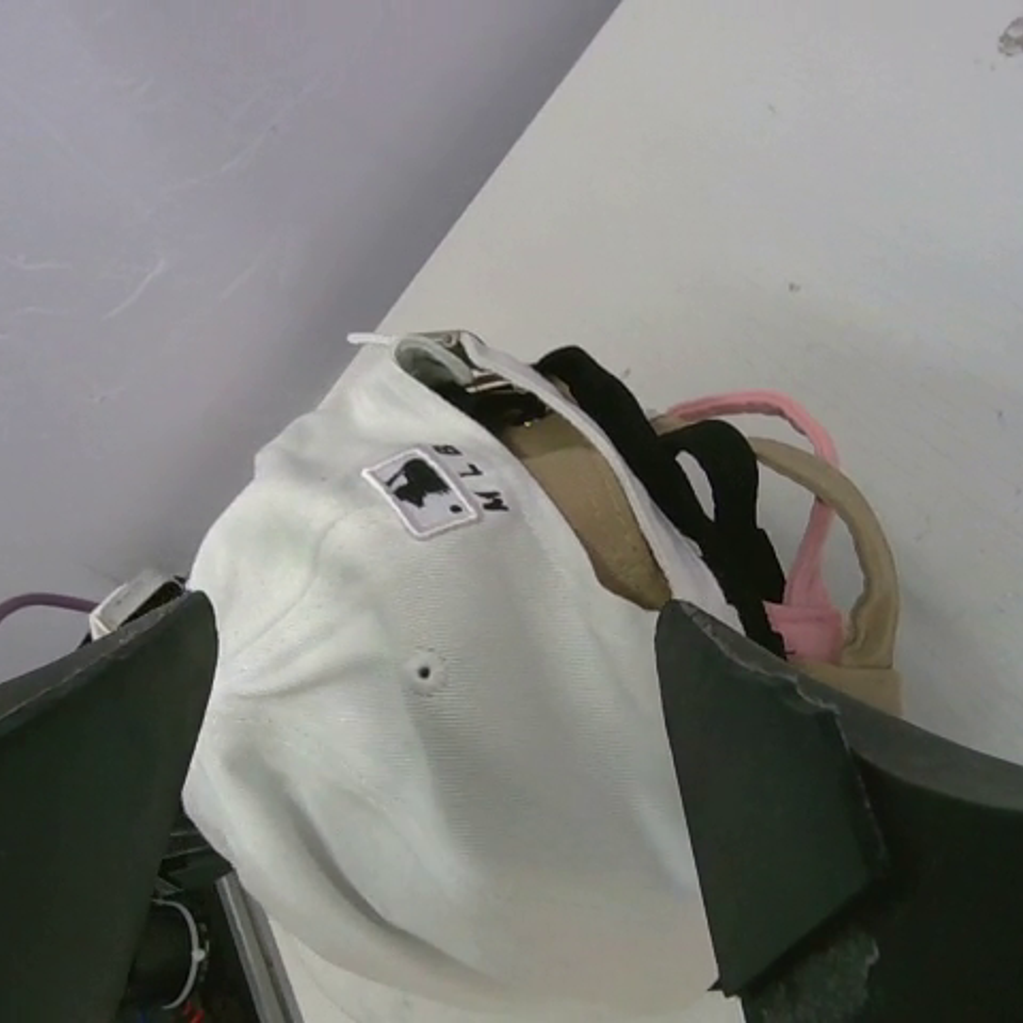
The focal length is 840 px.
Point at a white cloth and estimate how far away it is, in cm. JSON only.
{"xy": [433, 778], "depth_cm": 17.6}
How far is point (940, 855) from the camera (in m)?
0.060
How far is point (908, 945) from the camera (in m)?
0.066
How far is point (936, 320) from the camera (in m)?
0.378
